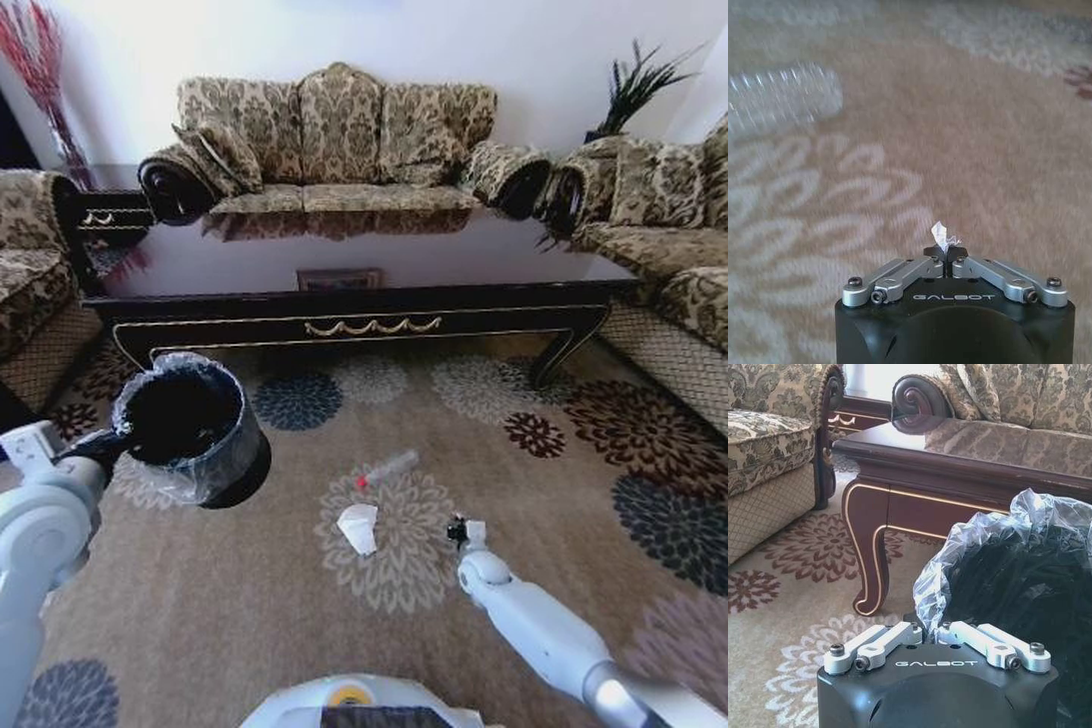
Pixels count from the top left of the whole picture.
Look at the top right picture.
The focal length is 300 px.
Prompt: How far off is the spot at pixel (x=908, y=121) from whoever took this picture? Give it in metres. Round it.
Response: 0.37 metres

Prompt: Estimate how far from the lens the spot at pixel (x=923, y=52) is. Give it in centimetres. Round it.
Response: 53 centimetres

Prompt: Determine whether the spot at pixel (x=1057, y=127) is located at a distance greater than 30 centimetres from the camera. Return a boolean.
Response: True

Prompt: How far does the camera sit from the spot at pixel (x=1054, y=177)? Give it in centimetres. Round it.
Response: 32 centimetres

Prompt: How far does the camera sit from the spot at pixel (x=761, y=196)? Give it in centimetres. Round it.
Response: 26 centimetres

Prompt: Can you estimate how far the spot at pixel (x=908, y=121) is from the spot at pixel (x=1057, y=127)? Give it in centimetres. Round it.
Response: 21 centimetres

